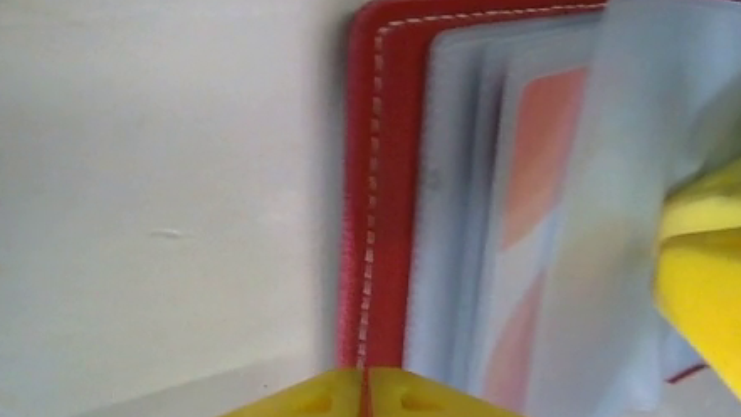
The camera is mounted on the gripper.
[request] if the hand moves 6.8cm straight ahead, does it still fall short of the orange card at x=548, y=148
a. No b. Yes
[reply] a. No
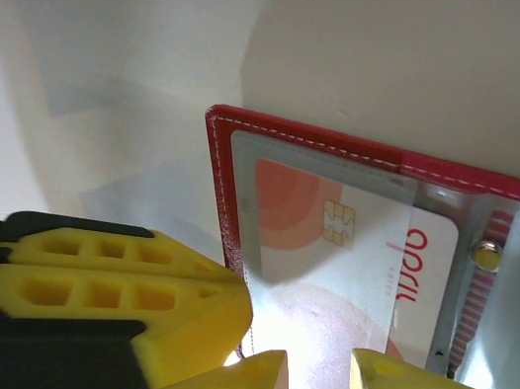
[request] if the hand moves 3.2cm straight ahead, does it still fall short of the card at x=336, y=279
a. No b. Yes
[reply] a. No
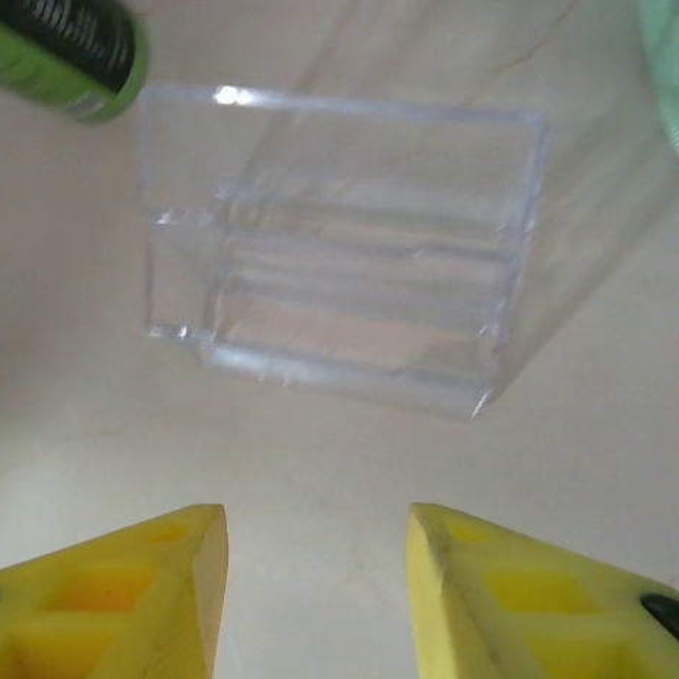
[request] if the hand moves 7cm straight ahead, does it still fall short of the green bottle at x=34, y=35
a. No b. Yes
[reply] b. Yes
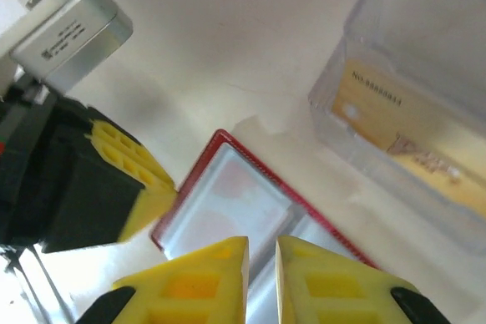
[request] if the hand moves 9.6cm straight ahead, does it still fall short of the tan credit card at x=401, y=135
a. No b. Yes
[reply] a. No
